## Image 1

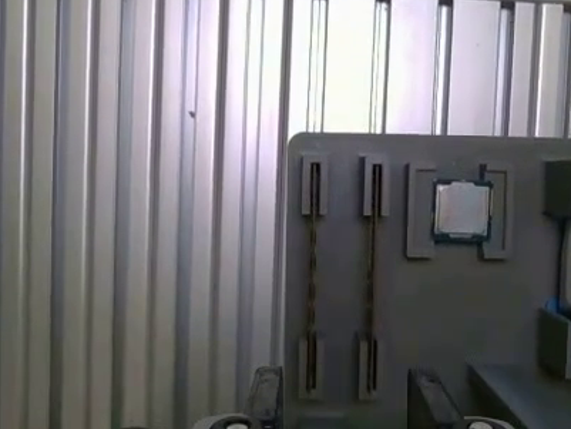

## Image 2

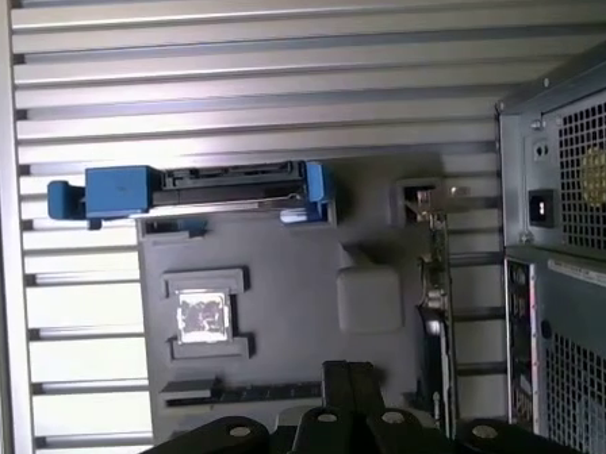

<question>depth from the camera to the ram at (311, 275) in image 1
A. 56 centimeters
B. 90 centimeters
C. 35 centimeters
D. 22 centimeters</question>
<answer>C</answer>
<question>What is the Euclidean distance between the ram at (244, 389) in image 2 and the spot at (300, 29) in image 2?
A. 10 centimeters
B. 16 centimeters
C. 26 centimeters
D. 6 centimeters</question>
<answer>C</answer>
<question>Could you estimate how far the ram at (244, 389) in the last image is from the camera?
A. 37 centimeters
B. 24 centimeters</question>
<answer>A</answer>
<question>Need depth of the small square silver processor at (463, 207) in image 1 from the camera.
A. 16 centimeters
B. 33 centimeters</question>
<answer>B</answer>
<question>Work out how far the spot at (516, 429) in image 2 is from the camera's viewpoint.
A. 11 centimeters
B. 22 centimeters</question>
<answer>A</answer>
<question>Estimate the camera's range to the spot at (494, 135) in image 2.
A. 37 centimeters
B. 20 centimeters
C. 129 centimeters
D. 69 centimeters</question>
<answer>A</answer>
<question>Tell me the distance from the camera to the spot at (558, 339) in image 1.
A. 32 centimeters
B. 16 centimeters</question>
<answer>A</answer>
